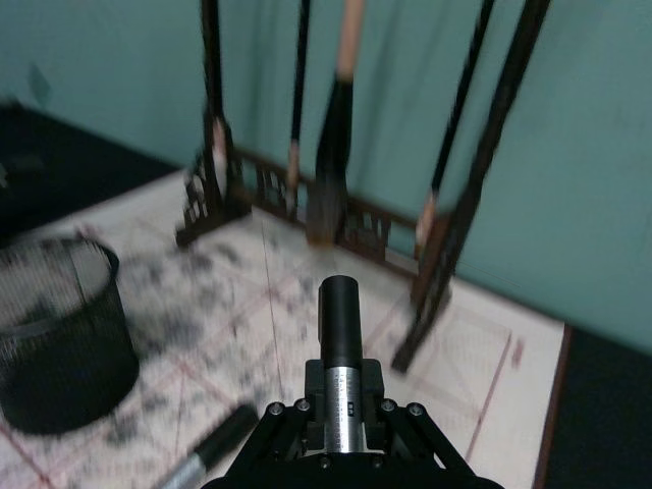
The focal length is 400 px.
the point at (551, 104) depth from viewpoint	32.5 cm.
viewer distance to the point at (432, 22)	33.6 cm.
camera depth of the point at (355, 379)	15.1 cm.
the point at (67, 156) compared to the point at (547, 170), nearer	The point at (547, 170).
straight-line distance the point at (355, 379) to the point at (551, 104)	29.7 cm.
